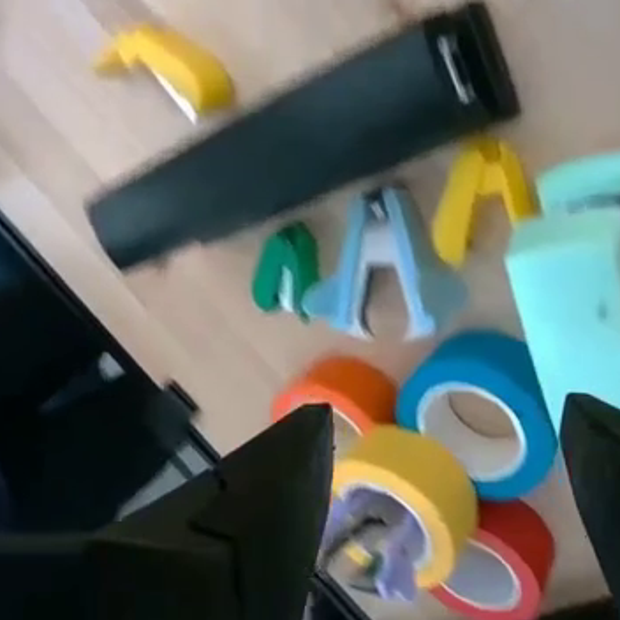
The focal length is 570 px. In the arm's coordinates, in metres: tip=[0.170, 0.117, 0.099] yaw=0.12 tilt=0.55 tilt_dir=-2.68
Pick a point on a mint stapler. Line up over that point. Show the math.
Mint stapler: pixel (599, 289)
Spot straight below the gripper: (528, 311)
Error right in the picture ≈ 0.015 m
Error up in the picture ≈ 0.010 m
Picture right, in the arm's axes = (cos(yaw), sin(yaw)) = (cos(0.12), sin(0.12)) = (0.993, 0.120)
Picture up, in the arm's axes = (-sin(yaw), cos(yaw)) = (-0.120, 0.993)
Move = error right * picture right + error up * picture up = 0.015 * (0.993, 0.120) + 0.010 * (-0.120, 0.993) = (0.014, 0.012) m
Target = tip + move = (0.170, 0.117) + (0.014, 0.012) = (0.184, 0.129) m
Distance to move = sqrt(0.014^2 + 0.012^2) = 0.018 m
Lined up before moving (within 0.02 m)? 0.018 < 0.02, so yes
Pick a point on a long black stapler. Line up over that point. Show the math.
Long black stapler: pixel (295, 131)
Spot straight below the gripper: (528, 311)
Error right in the picture ≈ -0.075 m
Error up in the picture ≈ 0.035 m
Picture right, in the arm's axes = (cos(yaw), sin(yaw)) = (cos(0.12), sin(0.12)) = (0.993, 0.120)
Picture up, in the arm's axes = (-sin(yaw), cos(yaw)) = (-0.120, 0.993)
Move = error right * picture right + error up * picture up = -0.075 * (0.993, 0.120) + 0.035 * (-0.120, 0.993) = (-0.079, 0.026) m
Target = tip + move = (0.170, 0.117) + (-0.079, 0.026) = (0.091, 0.143) m
Distance to move = sqrt((-0.079)^2 + 0.026^2) = 0.083 m
Lined up before moving (within 0.02 m)? 0.083 >= 0.02, so no
